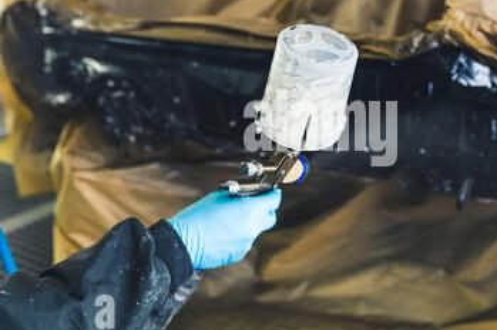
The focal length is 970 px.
Q1. Camera-to-spray gun range? Roughly is fine. Don't use digits.
A1. One hundred one centimetres

Q2. Let me know the depth of the blue latex glove. Roughly is fine. Don't use digits.
A2. One hundred eight centimetres

Q3. Is pixel (x=288, y=105) set back farther from the camera than pixel (x=406, y=152)? True or false?
A3. False

Q4. How far does pixel (x=398, y=209) lie from the point of view of this shot? Roughly is fine. Don't use digits.
A4. One hundred thirty-nine centimetres

Q5. Is pixel (x=321, y=285) less than 80 centimetres away from where the picture was taken? True or false?
A5. False

Q6. Not the pixel distance, the real one: how far is the blue latex glove at pixel (x=224, y=226) from pixel (x=288, y=105)? Roughly is fine. Don't use digits.
A6. Seventeen centimetres

Q7. Estimate the true distance between the spray gun at pixel (x=299, y=105) and pixel (x=321, y=285). Roughly is fine. Don't use digits.
A7. Forty-seven centimetres

